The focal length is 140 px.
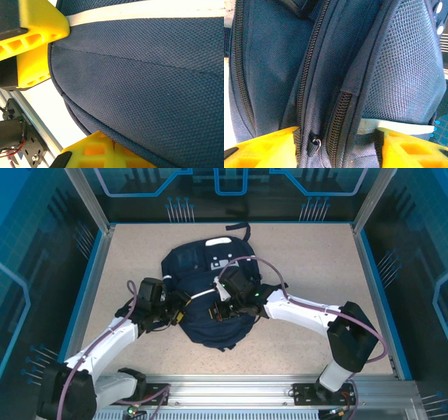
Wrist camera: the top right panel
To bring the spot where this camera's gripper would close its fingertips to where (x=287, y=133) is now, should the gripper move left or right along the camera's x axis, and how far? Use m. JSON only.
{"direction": "left", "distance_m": 0.030}

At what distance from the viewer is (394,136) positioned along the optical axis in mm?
75

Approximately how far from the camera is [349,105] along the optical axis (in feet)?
0.27

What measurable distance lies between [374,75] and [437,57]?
0.06 meters

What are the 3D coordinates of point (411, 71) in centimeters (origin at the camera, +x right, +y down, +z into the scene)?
(5.2, -0.9, 9.2)

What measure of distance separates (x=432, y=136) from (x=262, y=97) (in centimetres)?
82.9

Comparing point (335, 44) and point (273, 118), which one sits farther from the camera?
point (273, 118)

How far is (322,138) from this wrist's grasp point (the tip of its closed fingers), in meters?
0.01

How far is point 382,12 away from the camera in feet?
0.25

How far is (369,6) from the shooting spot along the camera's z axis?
81mm

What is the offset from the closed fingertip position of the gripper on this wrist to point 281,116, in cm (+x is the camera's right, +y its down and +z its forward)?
(-4.5, -0.8, 1.6)

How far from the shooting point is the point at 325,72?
0.09m

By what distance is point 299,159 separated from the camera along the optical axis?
0.09m

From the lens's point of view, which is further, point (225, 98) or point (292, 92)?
point (225, 98)

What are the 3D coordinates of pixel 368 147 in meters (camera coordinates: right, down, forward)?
(0.022, 0.043, 0.091)

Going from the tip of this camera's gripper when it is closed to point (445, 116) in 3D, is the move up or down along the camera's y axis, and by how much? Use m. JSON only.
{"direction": "down", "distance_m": 0.131}

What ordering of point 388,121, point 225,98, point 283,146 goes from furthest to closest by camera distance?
point 225,98, point 388,121, point 283,146

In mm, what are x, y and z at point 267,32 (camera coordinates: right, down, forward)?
(-50, -38, 99)

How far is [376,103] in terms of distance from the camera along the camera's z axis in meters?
0.09

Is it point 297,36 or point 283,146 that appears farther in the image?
point 297,36

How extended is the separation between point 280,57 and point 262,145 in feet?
0.20

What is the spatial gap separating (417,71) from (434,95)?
4.0 centimetres

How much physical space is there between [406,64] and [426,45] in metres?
0.02

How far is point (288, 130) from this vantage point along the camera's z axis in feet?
0.27

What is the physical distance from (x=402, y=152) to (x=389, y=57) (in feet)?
0.17

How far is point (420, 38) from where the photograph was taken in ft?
0.28

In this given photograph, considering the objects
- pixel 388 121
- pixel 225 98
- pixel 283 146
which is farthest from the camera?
pixel 225 98
